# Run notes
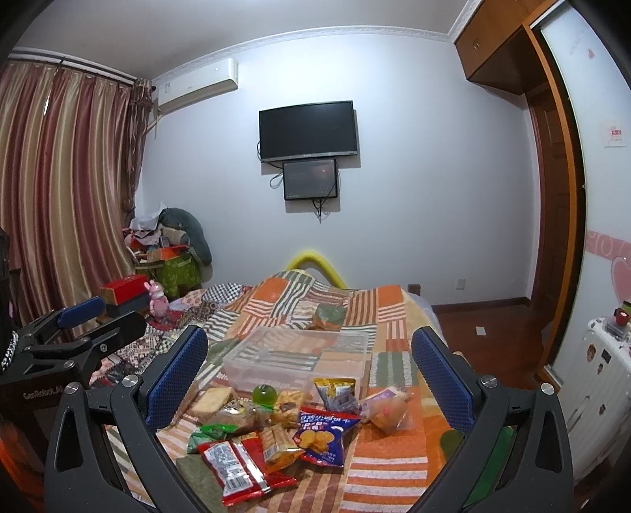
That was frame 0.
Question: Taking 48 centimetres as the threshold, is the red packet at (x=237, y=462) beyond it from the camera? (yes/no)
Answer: No

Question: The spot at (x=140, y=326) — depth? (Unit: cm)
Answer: 13 centimetres

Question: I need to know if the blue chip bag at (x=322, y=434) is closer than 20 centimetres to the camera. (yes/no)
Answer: No

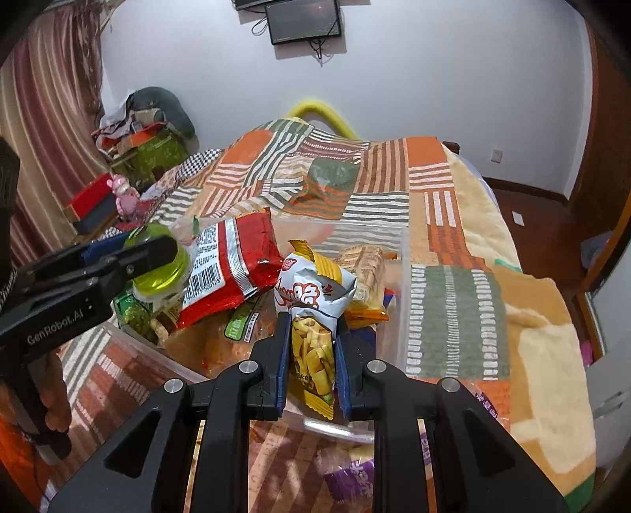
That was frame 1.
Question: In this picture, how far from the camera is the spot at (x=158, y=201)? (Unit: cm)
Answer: 86 centimetres

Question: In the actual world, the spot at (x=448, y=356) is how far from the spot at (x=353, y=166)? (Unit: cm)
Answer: 48 centimetres

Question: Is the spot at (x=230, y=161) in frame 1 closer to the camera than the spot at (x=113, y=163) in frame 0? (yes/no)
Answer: Yes

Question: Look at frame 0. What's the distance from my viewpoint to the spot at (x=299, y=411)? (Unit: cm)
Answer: 32 centimetres

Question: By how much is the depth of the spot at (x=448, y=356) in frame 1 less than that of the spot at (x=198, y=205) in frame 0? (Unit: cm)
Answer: 177 centimetres

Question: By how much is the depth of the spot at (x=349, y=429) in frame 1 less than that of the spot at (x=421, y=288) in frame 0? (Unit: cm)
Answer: 174 centimetres

